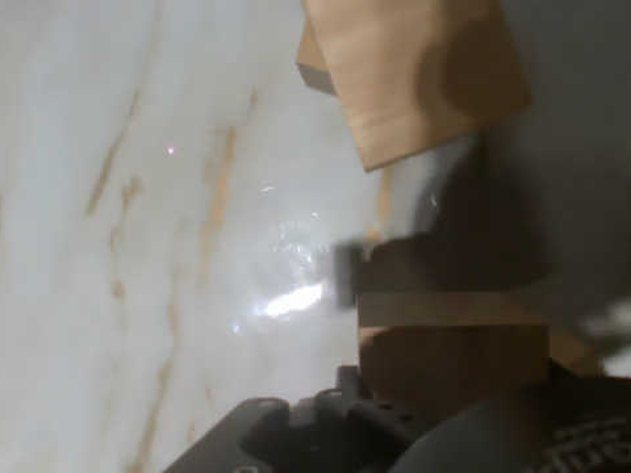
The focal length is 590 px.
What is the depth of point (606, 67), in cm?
31.1
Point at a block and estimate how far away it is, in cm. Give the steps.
Position in the image: (417, 54)
Edges: (334, 87), (504, 21)
Apparent size = √((504 - 334)² + (87 - 21)²) = 182 px
Physical size ≈ 6.0 cm
Depth = focal length · physical size / apparent size = 590 · 6.0 / 182 = 19.5 cm
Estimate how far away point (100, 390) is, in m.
0.33
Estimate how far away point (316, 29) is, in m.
0.20
